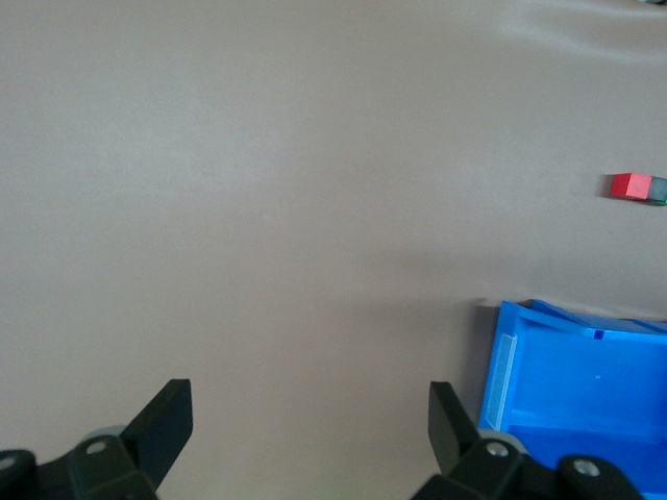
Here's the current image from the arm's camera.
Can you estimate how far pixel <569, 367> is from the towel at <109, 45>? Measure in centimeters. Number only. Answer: not in view
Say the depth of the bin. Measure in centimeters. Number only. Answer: 67.5
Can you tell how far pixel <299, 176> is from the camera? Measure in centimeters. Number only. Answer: 62.1
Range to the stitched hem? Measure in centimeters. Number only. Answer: not in this picture
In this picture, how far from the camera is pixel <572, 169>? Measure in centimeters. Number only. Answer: 63.9
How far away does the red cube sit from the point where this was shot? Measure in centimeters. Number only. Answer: 60.8
